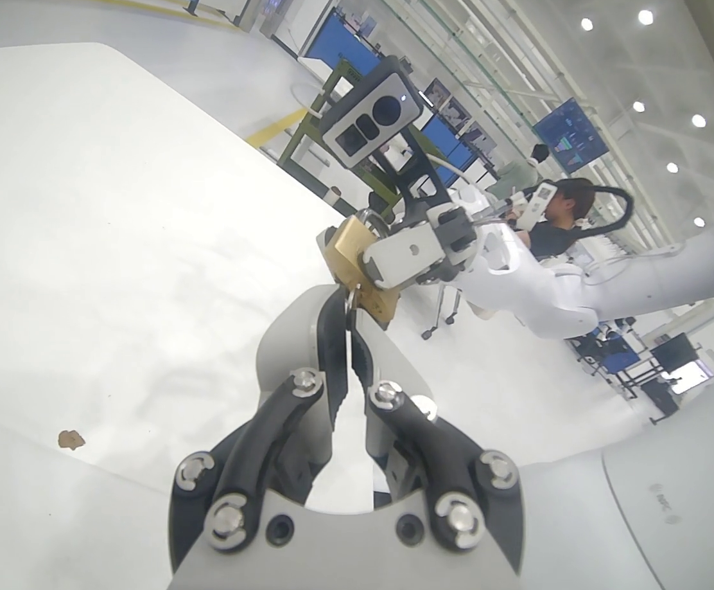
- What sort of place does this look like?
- It looks like a bright indoor robotics lab or workshop with workstations and ceiling lights.
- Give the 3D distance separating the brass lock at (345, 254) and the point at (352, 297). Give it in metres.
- About 0.02 meters
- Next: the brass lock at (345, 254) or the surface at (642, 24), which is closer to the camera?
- The brass lock at (345, 254)
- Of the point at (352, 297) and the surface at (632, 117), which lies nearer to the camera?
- The point at (352, 297)
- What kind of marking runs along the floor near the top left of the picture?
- A yellow stripe
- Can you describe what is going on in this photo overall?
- A dark gripper in the foreground reaches toward a brass padlock held by another gripper on a white robot arm. A white tabletop fills much of the left side. Behind them is a bright room with workstations, screens and a couple of people.
